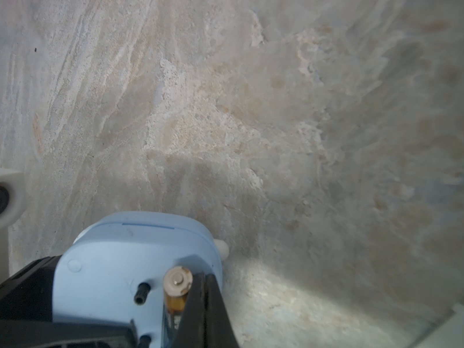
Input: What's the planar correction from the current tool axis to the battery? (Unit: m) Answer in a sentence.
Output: To face the battery head-on, the hand should translate 0.014 metres left and 0.010 metres up.
